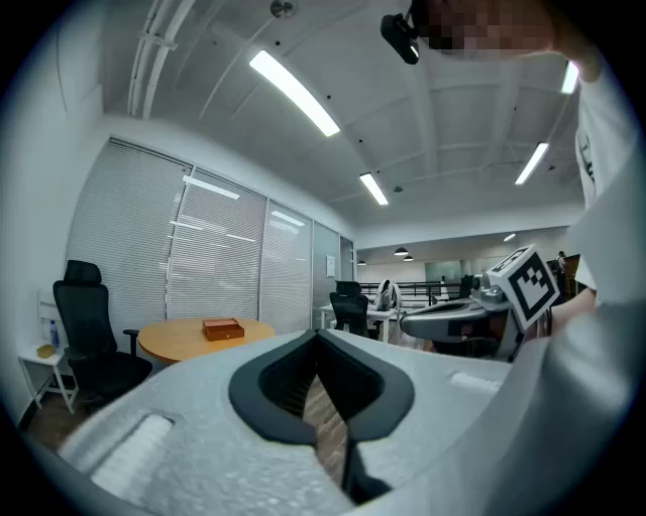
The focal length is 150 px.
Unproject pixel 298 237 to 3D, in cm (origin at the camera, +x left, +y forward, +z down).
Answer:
(43.2, 268.1, -34.2)

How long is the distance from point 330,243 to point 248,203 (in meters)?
2.06

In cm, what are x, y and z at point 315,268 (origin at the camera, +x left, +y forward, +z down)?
(14.0, 300.2, 24.2)

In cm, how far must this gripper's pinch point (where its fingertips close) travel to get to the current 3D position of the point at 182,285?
181.1

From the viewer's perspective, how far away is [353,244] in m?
4.70

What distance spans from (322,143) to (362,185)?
63.18 inches

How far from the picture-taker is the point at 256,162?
79.78 inches

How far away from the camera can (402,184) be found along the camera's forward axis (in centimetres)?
366.7

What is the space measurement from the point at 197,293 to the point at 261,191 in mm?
1606

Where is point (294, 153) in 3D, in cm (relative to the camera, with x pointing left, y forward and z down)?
(55.9, 265.9, -204.5)

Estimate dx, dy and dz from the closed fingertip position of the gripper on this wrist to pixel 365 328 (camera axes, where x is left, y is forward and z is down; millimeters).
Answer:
(-500, 1540, 788)

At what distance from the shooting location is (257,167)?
204.9cm

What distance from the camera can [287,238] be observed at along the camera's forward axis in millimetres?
2460

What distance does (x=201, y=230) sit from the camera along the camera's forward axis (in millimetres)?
1408

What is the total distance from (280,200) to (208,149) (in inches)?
50.61

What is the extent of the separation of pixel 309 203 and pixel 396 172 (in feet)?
7.56

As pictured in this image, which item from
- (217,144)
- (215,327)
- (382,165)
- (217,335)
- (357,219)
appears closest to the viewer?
(217,335)

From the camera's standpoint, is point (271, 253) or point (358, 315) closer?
point (358, 315)

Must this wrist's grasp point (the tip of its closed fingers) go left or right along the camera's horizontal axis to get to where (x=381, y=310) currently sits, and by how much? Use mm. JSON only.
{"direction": "right", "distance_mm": 769}

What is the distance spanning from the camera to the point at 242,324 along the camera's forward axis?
1.22 meters

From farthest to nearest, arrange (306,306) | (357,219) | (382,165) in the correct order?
(357,219) → (382,165) → (306,306)

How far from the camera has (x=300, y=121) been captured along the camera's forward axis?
195.6 cm

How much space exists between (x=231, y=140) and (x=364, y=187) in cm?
316.0

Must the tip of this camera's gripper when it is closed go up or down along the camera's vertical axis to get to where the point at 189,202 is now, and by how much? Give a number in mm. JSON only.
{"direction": "up", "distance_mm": 647}

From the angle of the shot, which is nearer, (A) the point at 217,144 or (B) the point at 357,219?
(A) the point at 217,144

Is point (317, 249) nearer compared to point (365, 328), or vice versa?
point (365, 328)

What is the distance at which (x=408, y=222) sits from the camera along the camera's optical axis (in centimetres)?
414.7
